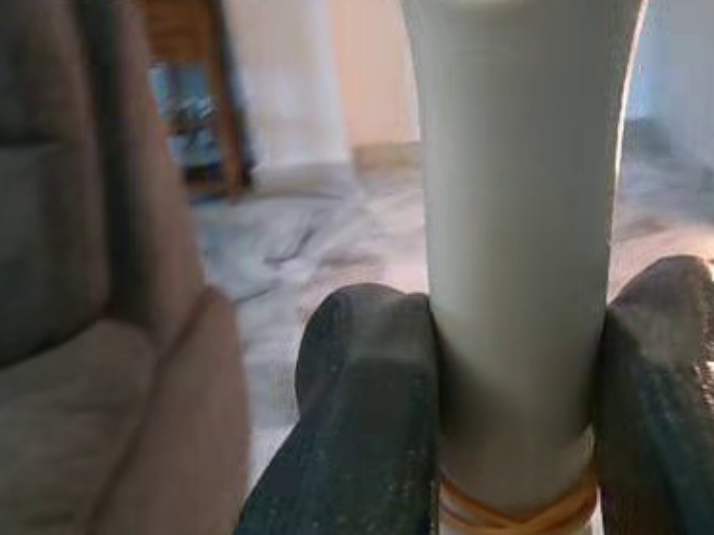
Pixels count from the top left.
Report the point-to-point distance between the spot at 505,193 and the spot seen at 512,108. roughly 0.4 inches
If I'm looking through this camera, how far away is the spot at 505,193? roughly 3.1 inches
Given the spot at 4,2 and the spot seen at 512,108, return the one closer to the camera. the spot seen at 512,108
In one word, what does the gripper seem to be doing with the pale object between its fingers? Holding
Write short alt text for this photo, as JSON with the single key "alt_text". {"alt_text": "Two dark gripper fingers on either side of a pale, smooth, column-shaped object, with a brown padded seat and a pale floor blurred behind."}
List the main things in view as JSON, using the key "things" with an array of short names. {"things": ["dark gripper fingers", "pale column-shaped object", "orange bands", "brown padded furniture", "brown wooden furniture", "pale floor", "wall"]}
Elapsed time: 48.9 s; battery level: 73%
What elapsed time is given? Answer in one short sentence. The elapsed time is 48.9 s.
